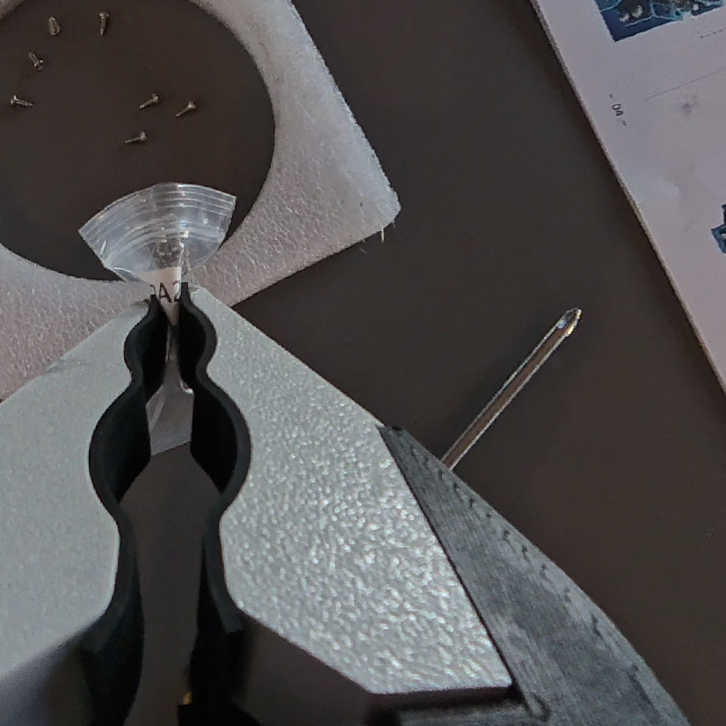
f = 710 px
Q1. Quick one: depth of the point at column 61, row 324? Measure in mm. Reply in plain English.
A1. The point at column 61, row 324 is at a depth of 167 millimetres.

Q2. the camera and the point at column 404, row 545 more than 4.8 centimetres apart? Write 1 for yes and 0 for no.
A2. 1

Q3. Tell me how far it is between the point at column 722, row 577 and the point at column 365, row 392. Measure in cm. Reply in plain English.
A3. A string stretched from the point at column 722, row 577 to the point at column 365, row 392 would measure 10 centimetres.

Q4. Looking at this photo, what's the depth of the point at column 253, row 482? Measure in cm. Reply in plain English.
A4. The distance between the lens and the point at column 253, row 482 is 9 centimetres.

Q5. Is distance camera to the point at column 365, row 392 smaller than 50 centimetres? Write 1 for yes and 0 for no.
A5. 1

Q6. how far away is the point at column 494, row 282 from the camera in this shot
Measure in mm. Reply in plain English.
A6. Looking through the camera, the point at column 494, row 282 is about 211 millimetres away.

